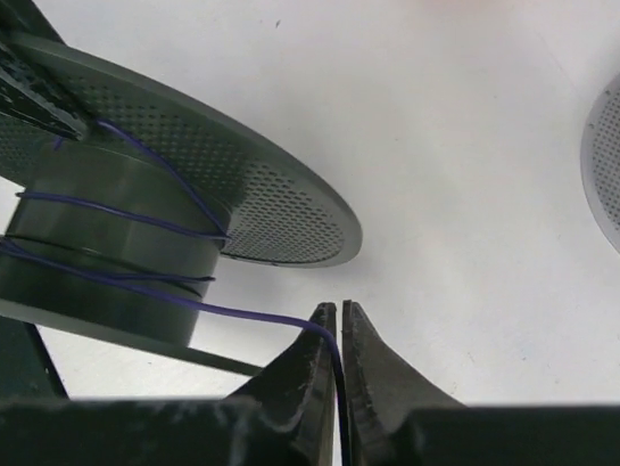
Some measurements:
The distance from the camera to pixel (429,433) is 3cm.
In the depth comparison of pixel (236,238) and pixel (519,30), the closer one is pixel (236,238).
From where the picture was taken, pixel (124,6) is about 42cm away.
